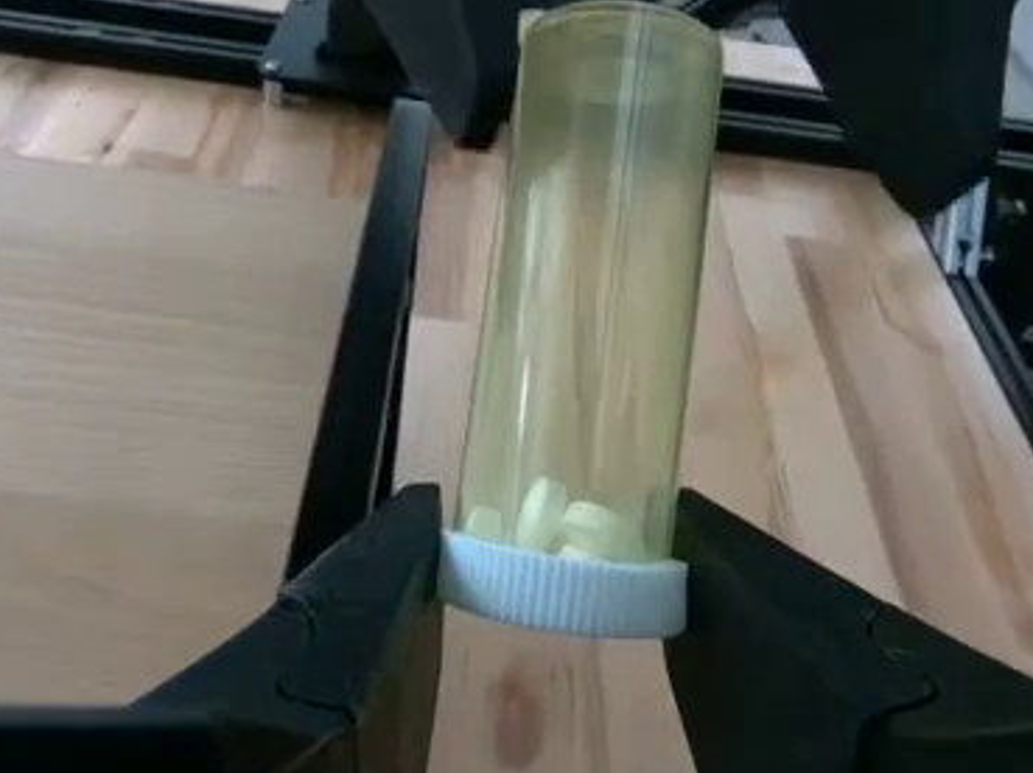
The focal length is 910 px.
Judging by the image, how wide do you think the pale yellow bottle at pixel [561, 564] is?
22 millimetres
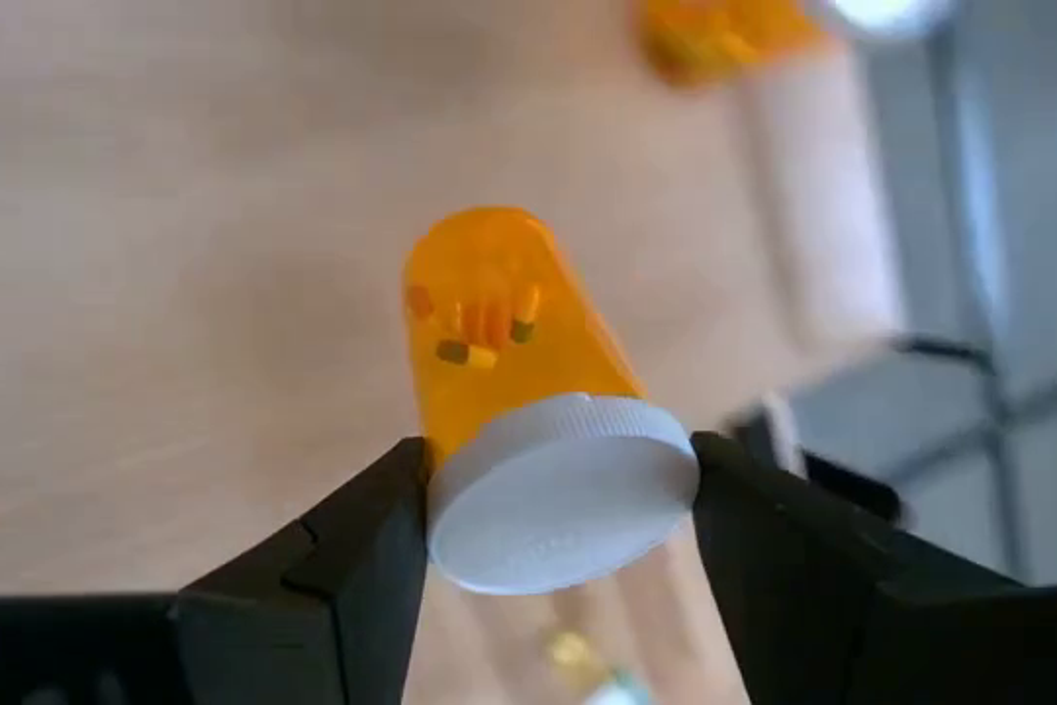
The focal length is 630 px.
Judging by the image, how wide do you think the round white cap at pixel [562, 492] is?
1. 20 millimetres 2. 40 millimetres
2. 40 millimetres
